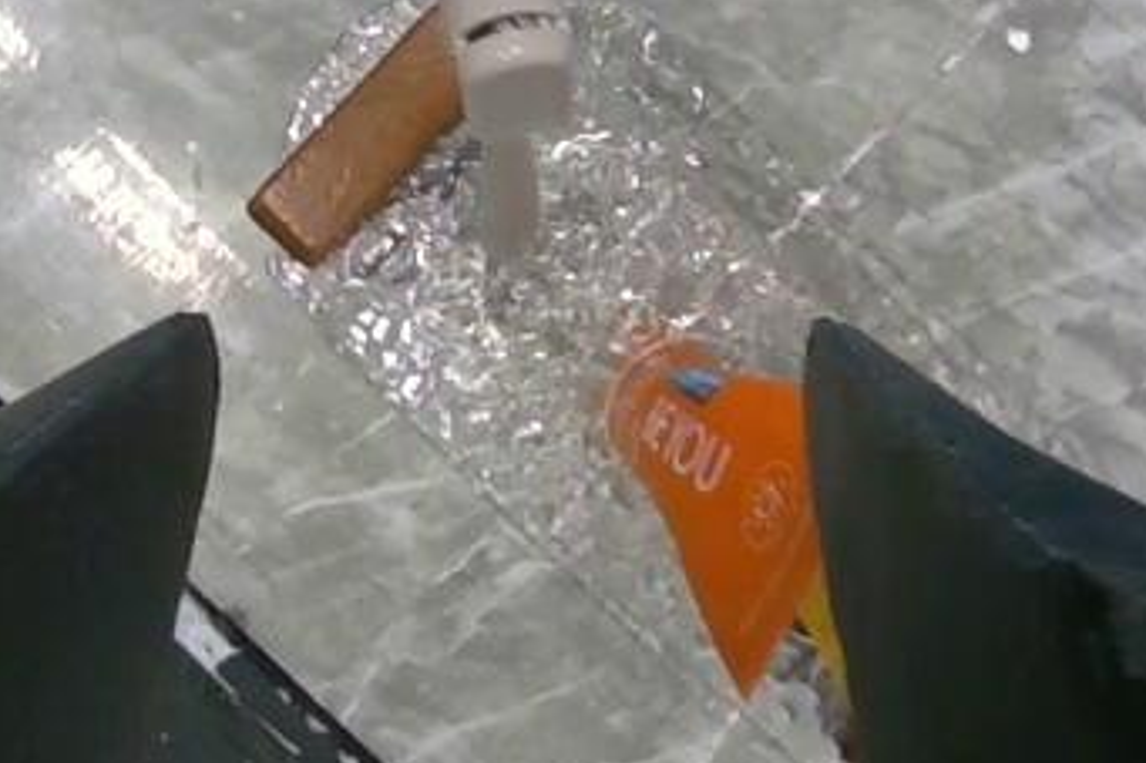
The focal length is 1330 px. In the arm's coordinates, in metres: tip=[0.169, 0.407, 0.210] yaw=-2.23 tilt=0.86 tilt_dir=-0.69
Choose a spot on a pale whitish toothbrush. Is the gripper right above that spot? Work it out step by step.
Pale whitish toothbrush: pixel (499, 62)
Going straight down, the gripper lands at: (512, 250)
Gap right in the image: about 0.000 m
Gap up in the image: about 0.033 m
Image right, in the arm's axes = (cos(yaw), sin(yaw)) = (cos(-2.23), sin(-2.23)) = (-0.612, -0.790)
Image up, in the arm's axes = (-sin(yaw), cos(yaw)) = (0.790, -0.612)
Move = gap right * image right + gap up * image up = 0.000 * (-0.612, -0.790) + 0.033 * (0.790, -0.612) = (0.026, -0.020) m
Goal = tip + move = (0.169, 0.407) + (0.026, -0.020) = (0.195, 0.387) m
Length of the move = sqrt(0.026^2 + (-0.020)^2) = 0.033 m
Lined up (within 0.02 m)? 0.033 >= 0.02, so no
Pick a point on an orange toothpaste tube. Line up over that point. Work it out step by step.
Orange toothpaste tube: pixel (724, 492)
Going straight down, the gripper lands at: (512, 250)
Gap right in the image: about 0.035 m
Gap up in the image: about -0.032 m
Image right, in the arm's axes = (cos(yaw), sin(yaw)) = (cos(-2.23), sin(-2.23)) = (-0.612, -0.790)
Image up, in the arm's axes = (-sin(yaw), cos(yaw)) = (0.790, -0.612)
Move = gap right * image right + gap up * image up = 0.035 * (-0.612, -0.790) + (-0.032) * (0.790, -0.612) = (-0.047, -0.008) m
Goal = tip + move = (0.169, 0.407) + (-0.047, -0.008) = (0.122, 0.399) m
Length of the move = sqrt((-0.047)^2 + (-0.008)^2) = 0.048 m
Lined up to begin with (within 0.02 m)? 0.048 >= 0.02, so no
